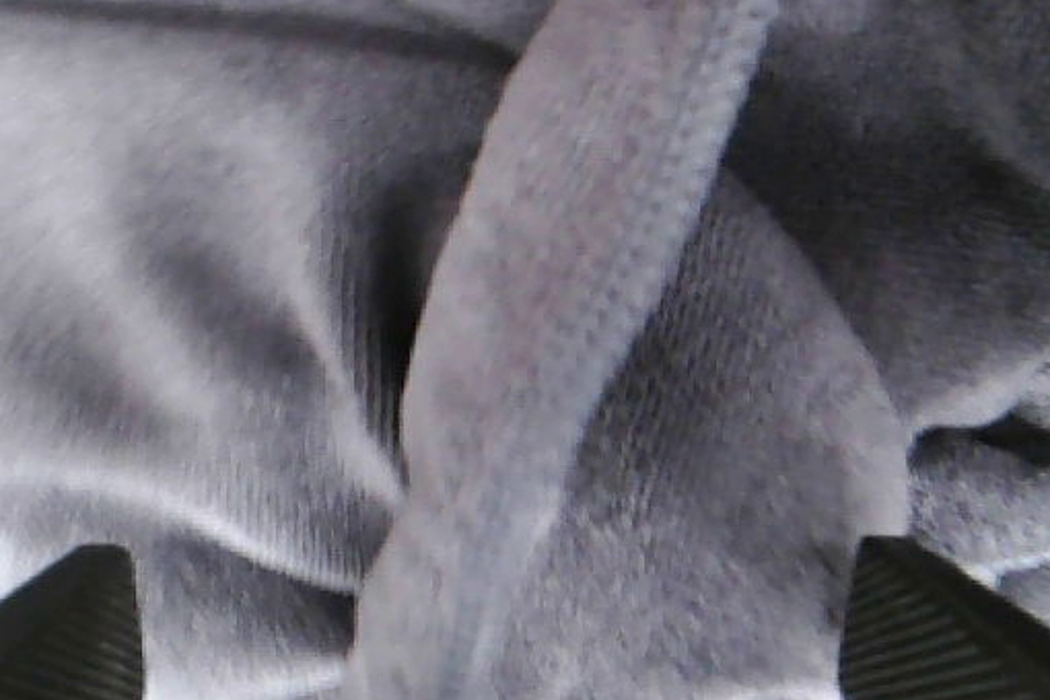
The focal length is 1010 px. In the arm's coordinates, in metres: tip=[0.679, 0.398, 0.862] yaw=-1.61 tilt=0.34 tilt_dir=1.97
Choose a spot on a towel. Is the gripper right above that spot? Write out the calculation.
Towel: pixel (701, 519)
Spot straight below the gripper: (489, 615)
Gap right in the image ~ 0.022 m
Gap up in the image ~ 0.001 m
Image right, in the arm's axes = (cos(yaw), sin(yaw)) = (cos(-1.61), sin(-1.61)) = (-0.039, -0.999)
Image up, in the arm's axes = (-sin(yaw), cos(yaw)) = (0.999, -0.039)
Move = gap right * image right + gap up * image up = 0.022 * (-0.039, -0.999) + 0.001 * (0.999, -0.039) = (0.000, -0.022) m
Target = tip + move = (0.679, 0.398) + (0.000, -0.022) = (0.679, 0.376) m
Distance to move = sqrt(0.000**2 + (-0.022)**2) = 0.022 m
Lined up (within 0.02 m)? 0.022 >= 0.02, so no
